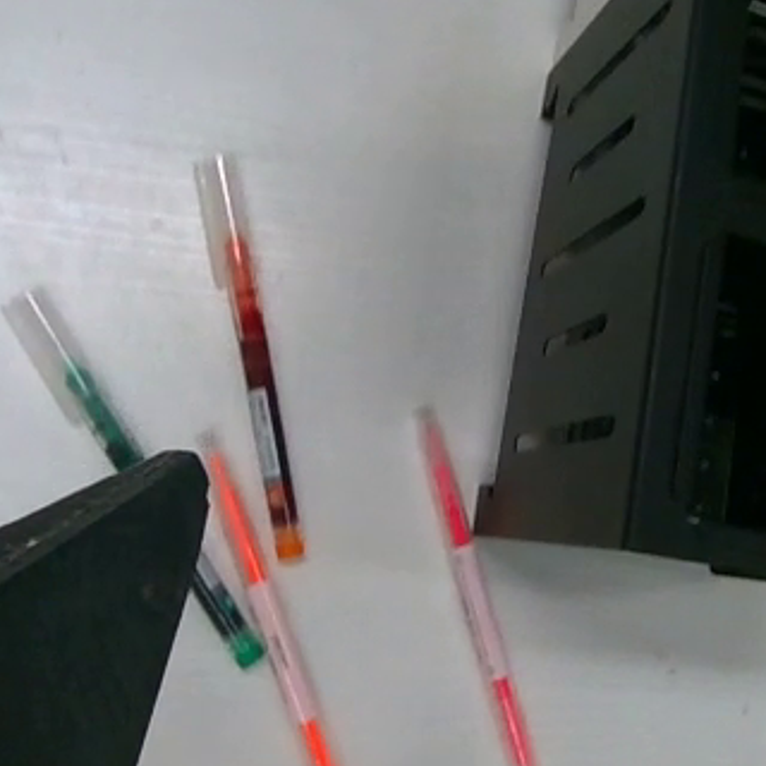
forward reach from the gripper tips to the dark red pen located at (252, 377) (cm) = 12
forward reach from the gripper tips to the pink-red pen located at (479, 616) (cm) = 6
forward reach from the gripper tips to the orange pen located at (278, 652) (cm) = 4
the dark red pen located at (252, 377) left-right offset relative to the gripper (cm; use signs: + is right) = -9
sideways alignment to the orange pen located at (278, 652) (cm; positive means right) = -7
